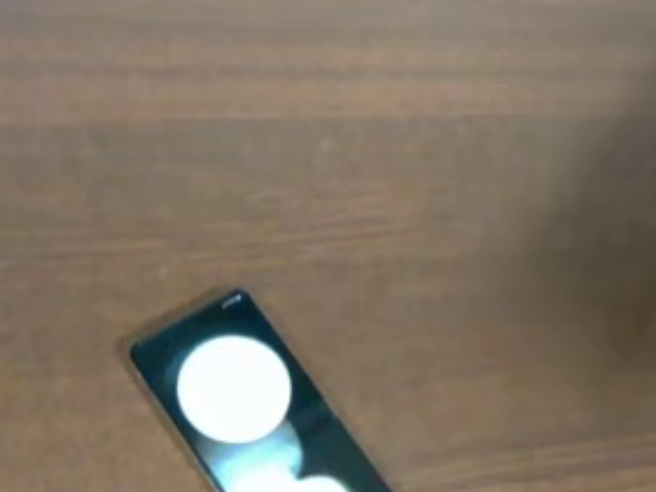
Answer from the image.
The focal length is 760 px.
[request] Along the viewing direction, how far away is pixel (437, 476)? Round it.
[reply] around 0.39 m
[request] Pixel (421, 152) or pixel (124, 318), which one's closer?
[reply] pixel (124, 318)
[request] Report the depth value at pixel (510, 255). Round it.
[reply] around 0.47 m
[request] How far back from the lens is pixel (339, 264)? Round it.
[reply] around 0.44 m
